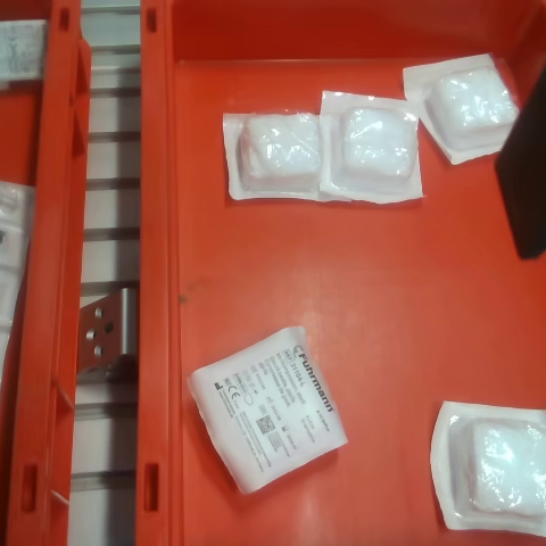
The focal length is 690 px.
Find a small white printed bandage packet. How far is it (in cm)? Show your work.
Location: (266, 406)
Opposite edges: (242, 351), (297, 466)
Size in the image = sqrt((297 - 242)**2 + (466 - 351)**2) = 127 px
Physical size ~ 6.9 cm
Distance from the camera = focal length * physical size / size in the image = 690 * 6.9 / 127 = 37.5 cm
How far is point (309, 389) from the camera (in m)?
0.389
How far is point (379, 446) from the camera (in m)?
0.406
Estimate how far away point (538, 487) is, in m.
0.374
